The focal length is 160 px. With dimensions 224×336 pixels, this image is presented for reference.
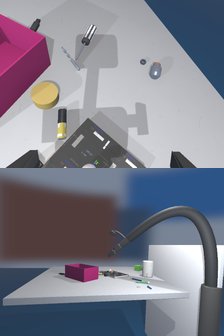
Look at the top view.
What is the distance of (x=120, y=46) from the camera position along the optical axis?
0.41 m

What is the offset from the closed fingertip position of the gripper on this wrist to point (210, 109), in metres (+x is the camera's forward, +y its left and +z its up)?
(0.230, -0.227, 0.001)

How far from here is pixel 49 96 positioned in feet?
0.90

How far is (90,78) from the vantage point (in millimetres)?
338

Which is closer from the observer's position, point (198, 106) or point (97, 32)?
point (198, 106)

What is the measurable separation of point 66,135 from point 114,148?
82 mm

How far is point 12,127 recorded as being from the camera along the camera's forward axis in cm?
26.0

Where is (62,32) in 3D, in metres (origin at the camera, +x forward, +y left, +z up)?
(0.390, 0.122, 0.126)

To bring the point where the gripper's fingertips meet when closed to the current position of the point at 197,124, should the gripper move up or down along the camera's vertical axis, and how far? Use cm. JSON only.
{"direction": "down", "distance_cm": 2.6}

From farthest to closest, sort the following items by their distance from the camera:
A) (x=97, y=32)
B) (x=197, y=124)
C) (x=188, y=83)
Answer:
(x=97, y=32)
(x=188, y=83)
(x=197, y=124)

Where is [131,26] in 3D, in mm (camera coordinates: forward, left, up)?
(455, -57, 163)

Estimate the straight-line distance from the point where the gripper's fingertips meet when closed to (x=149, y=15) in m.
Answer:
0.48

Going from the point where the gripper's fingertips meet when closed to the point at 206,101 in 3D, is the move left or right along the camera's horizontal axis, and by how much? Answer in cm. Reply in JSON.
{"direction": "right", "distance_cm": 22.6}

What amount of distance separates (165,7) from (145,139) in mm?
1980

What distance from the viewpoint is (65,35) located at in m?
0.39

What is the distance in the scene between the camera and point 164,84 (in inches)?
14.55

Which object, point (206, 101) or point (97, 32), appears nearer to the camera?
point (206, 101)

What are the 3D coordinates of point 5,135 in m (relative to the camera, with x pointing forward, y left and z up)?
(0.252, 0.169, -0.082)

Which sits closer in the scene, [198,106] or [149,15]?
[198,106]

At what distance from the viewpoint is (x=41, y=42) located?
26.9 centimetres

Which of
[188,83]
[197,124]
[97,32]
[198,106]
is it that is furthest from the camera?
[97,32]

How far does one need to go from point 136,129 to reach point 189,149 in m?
0.11

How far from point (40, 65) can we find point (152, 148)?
0.26 metres

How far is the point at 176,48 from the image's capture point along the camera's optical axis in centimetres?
44.3

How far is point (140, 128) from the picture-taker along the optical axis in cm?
30.3

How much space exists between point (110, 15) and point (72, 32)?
5.31 inches
